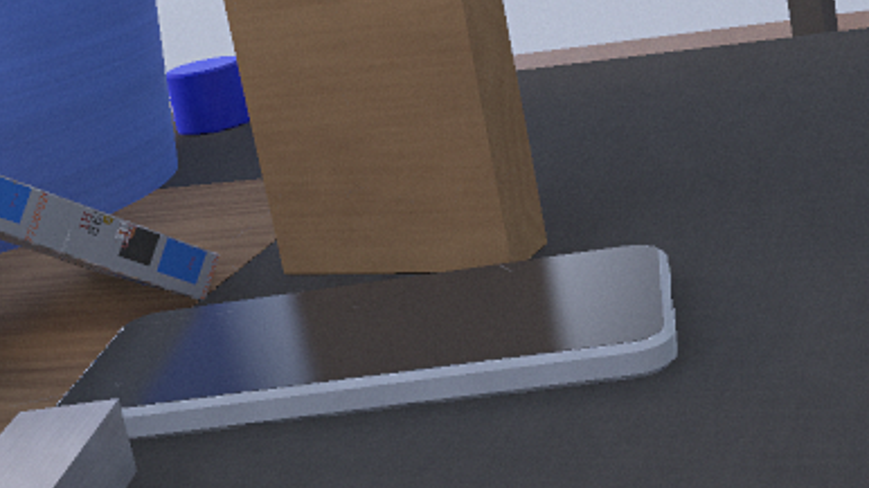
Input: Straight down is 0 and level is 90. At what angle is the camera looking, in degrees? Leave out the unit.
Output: 74
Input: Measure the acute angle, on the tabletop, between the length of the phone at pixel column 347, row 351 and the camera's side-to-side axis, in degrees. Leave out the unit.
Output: 7
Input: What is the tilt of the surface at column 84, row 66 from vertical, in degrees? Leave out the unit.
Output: 6
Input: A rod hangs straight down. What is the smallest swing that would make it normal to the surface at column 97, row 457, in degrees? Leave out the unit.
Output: 90
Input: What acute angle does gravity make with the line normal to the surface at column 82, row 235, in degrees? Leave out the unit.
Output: 90
